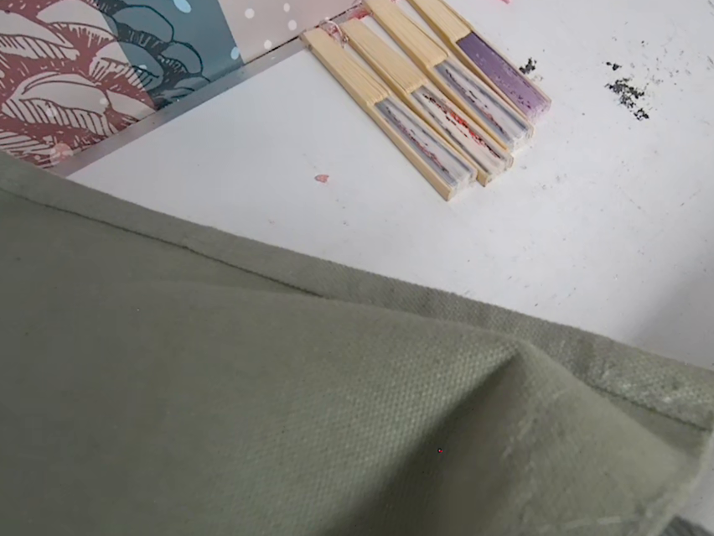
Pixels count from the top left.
> I want the depth gap: how far behind the point at [654, 137] is the point at [228, 6] in cm?
about 8.4 cm
> Need depth of the point at [461, 23] from the camera. [cm]
about 52.5 cm
> What is the true 3D distance from the point at [654, 137] to the point at [461, 23] in cm?
about 19.9 cm
> Find the distance between the point at [437, 103] and the camera. [cm]
about 48.1 cm
> How far does the point at [589, 153] lie from the point of view of this shot in cm?
about 44.9 cm
> Distance of the point at [544, 233] from the lens in cm?
about 41.6 cm
> please estimate depth for the point at [556, 142]
[cm]
about 45.8 cm
> In the actual world, the point at [556, 142] is how far from the point at [544, 233] in cm?
about 8.8 cm
